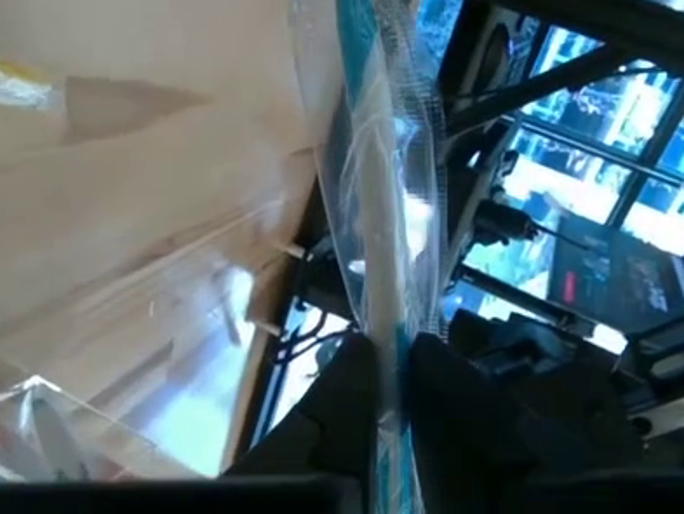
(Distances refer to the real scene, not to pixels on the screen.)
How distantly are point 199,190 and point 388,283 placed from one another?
0.312 m

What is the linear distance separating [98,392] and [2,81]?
22.8 cm

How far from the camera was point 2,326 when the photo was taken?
10.20 inches

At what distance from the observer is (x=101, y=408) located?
38.1 centimetres

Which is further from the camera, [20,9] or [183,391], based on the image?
[183,391]

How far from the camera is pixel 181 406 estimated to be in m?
0.516

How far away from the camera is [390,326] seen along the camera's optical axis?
0.090 m

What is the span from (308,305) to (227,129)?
32.7cm

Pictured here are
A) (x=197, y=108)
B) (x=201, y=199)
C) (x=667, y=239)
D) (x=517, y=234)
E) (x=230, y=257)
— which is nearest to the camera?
(x=197, y=108)

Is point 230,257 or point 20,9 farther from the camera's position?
point 230,257

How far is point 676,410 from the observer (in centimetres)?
17.0

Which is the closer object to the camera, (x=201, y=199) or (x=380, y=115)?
(x=380, y=115)

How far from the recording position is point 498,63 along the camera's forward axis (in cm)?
94.9

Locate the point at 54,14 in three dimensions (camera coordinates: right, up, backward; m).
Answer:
(-0.110, 0.092, -0.214)

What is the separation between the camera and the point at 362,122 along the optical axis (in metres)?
0.082

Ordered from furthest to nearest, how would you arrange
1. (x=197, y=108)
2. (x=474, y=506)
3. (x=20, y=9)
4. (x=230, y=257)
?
(x=230, y=257)
(x=197, y=108)
(x=20, y=9)
(x=474, y=506)

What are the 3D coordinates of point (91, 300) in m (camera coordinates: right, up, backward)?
(-0.140, -0.024, -0.315)

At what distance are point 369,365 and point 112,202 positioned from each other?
0.246 m

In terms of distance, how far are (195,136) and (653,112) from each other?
11.113ft

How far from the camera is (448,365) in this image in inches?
3.51

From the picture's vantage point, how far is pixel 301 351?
2.279ft

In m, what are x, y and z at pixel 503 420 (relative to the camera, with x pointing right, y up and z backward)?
(0.020, -0.020, -0.070)

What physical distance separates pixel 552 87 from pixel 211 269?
331 millimetres
